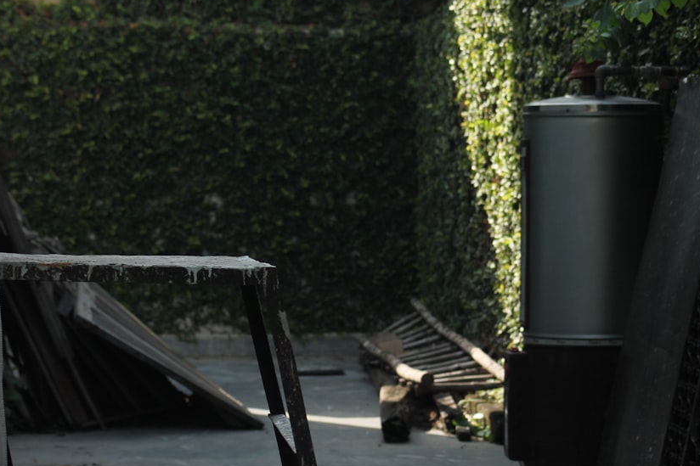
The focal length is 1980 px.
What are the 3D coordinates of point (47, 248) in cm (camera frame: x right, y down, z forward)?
(-227, 11, 1479)

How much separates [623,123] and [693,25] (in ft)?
1.95

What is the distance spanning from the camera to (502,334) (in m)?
13.9

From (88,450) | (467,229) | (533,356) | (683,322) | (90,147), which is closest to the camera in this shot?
(683,322)

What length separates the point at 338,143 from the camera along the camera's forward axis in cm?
2005

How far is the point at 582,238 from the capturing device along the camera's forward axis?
860cm

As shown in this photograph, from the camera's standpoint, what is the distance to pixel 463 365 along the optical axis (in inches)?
567

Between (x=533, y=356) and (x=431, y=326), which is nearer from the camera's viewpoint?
(x=533, y=356)

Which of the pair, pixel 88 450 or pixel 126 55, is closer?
pixel 88 450

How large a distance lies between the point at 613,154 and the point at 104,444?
17.4 feet

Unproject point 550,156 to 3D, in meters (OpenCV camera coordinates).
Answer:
(0.88, -0.34, 8.73)

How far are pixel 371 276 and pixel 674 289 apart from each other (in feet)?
41.5

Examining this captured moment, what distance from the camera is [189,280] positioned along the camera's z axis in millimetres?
4594

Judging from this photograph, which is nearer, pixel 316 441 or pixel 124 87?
pixel 316 441

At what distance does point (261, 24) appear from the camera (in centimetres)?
2001

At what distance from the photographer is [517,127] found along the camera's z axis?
41.7 feet

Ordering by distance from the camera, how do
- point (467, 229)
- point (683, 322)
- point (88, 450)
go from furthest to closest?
point (467, 229) → point (88, 450) → point (683, 322)

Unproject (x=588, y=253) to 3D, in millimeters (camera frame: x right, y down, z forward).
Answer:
(1034, 88, 8598)

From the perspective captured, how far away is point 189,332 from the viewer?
19.6m

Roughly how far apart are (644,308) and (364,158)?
477 inches

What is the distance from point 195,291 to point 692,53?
11620 mm

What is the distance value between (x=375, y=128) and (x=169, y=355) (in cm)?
639

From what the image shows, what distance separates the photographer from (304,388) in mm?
16643
